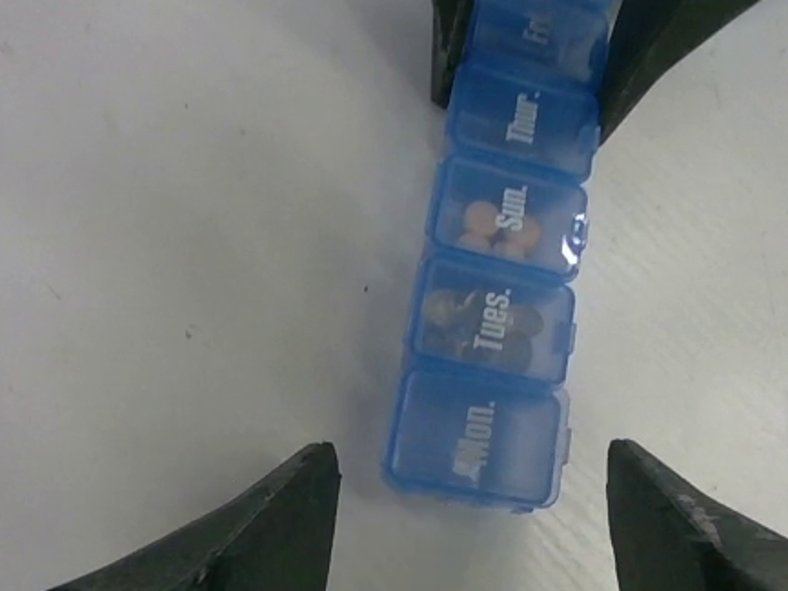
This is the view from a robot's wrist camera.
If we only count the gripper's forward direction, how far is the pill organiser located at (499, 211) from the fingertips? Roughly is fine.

6 centimetres.

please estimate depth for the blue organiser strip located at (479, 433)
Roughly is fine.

16 centimetres.

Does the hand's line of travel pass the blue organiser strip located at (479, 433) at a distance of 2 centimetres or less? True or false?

True.

